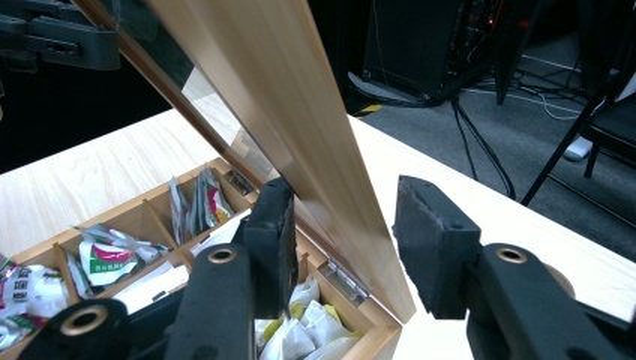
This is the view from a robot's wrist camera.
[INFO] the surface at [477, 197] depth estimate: 38.0 cm
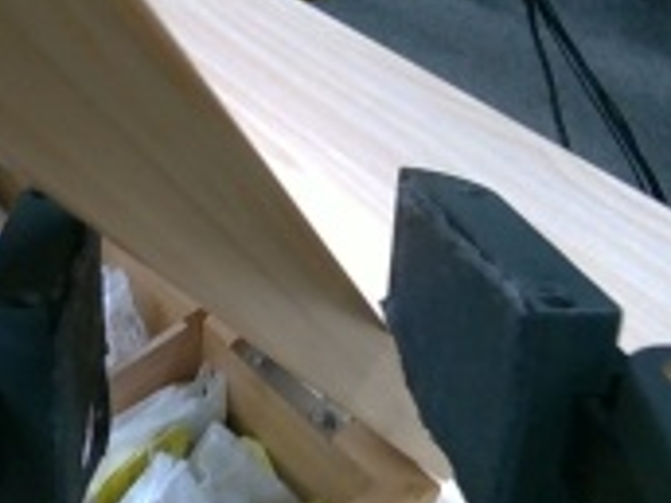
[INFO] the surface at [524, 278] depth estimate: 7.6 cm
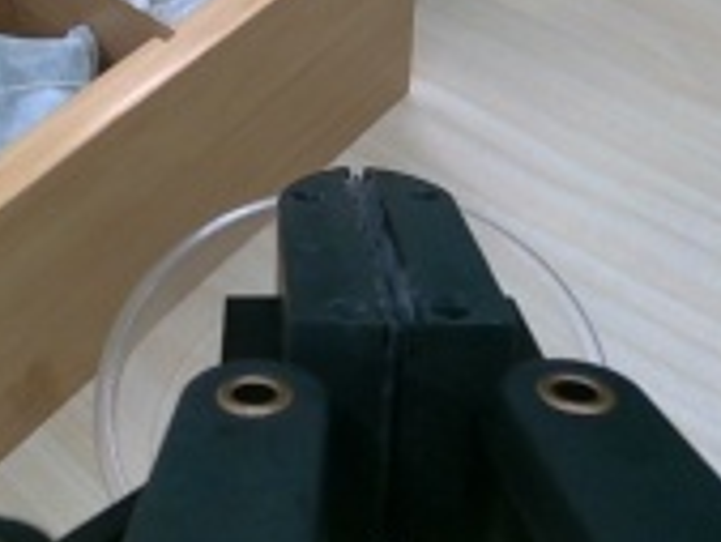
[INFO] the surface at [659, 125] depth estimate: 28.7 cm
